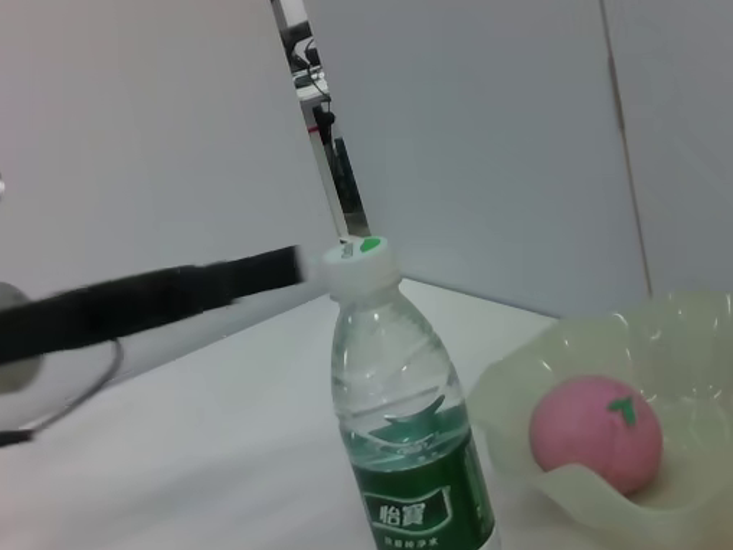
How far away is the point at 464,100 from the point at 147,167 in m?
0.322

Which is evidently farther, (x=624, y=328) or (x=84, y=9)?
(x=84, y=9)

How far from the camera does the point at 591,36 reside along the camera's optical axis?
0.564m

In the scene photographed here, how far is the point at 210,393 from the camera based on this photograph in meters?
0.765

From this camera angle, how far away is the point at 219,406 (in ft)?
2.400

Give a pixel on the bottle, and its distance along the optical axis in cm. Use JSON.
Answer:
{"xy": [411, 475], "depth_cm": 39.0}

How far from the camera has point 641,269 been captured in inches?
23.88

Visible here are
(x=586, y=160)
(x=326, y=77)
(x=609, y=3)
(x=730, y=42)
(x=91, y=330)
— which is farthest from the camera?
(x=326, y=77)

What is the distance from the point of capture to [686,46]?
19.78 inches

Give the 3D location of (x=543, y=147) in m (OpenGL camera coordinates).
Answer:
(0.131, 0.094, -0.647)

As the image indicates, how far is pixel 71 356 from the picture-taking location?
842 millimetres

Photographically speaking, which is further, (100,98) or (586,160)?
(100,98)

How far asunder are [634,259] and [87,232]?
501 millimetres

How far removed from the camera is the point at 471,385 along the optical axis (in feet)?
2.110

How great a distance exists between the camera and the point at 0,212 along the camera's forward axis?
0.789 metres

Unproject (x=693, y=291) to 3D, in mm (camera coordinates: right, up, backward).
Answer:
(200, -10, -534)

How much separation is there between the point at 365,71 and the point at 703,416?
0.468 meters

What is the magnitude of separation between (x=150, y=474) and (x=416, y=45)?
407mm
